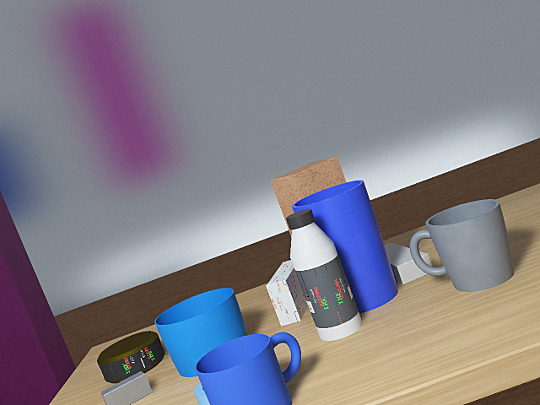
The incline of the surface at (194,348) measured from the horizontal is 86°.
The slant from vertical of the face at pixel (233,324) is 3°.
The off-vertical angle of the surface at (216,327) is 3°.
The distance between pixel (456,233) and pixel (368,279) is 121 mm.
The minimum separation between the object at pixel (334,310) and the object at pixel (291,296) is 62 mm.
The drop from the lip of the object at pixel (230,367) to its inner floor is 58 mm.
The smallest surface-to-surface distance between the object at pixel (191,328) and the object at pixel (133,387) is 36 mm.
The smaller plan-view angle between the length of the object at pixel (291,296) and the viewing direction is 17°.
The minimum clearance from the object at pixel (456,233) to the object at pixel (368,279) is 33 mm.
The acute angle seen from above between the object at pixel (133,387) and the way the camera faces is 64°.
